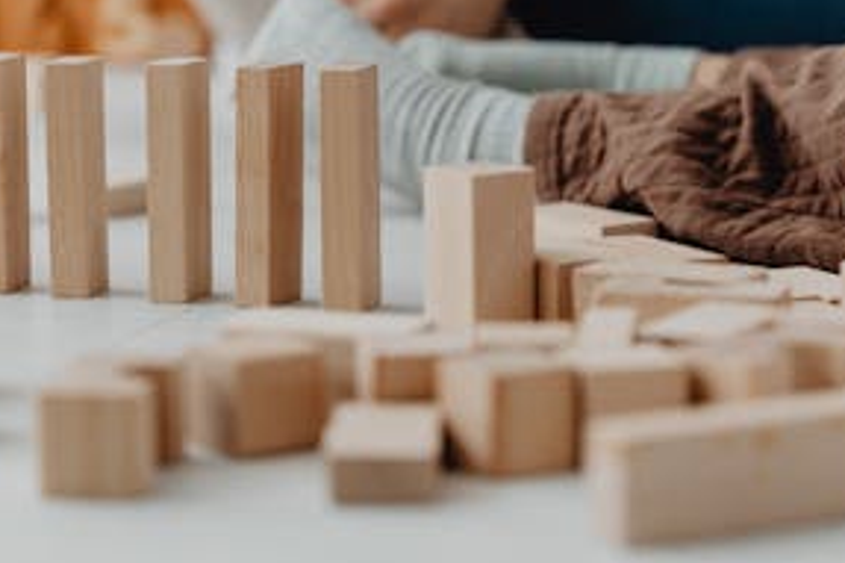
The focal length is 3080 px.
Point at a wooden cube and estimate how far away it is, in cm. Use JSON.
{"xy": [257, 396], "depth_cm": 91.6}
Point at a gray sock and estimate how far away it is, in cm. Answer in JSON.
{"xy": [554, 63], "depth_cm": 144.8}
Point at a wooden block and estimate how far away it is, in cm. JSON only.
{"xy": [752, 464], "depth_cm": 84.9}
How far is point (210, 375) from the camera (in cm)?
91.9
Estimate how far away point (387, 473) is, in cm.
87.7
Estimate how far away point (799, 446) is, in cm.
85.3
